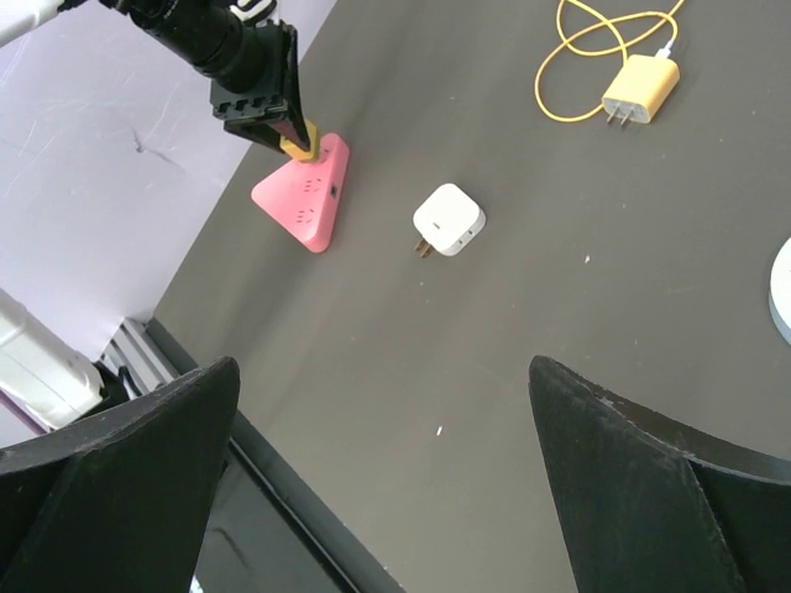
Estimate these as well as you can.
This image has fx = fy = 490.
The yellow charger block at (647, 79) lies, in relation to the white adapter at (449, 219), on the right side of it in the image.
the on-screen vertical direction for getting the yellow charger block at (647, 79) to the white adapter is down
